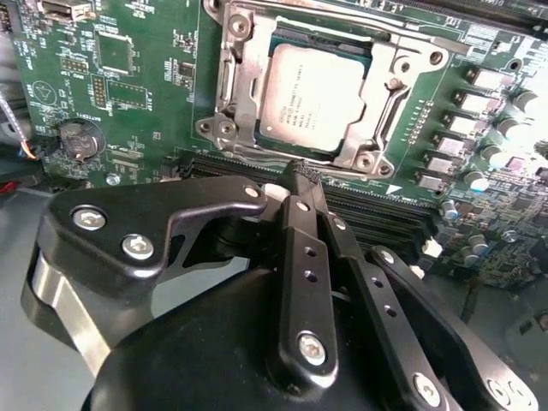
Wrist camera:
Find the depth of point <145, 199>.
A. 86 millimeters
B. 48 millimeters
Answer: A. 86 millimeters
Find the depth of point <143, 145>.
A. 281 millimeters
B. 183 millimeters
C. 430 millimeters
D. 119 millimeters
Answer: B. 183 millimeters
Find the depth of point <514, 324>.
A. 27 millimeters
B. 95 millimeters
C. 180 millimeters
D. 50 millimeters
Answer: C. 180 millimeters
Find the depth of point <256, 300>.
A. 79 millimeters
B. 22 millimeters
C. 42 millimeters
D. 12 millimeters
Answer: A. 79 millimeters
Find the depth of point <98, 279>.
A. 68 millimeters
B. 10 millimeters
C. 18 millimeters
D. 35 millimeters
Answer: A. 68 millimeters
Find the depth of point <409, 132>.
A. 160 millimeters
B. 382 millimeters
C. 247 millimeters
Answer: A. 160 millimeters
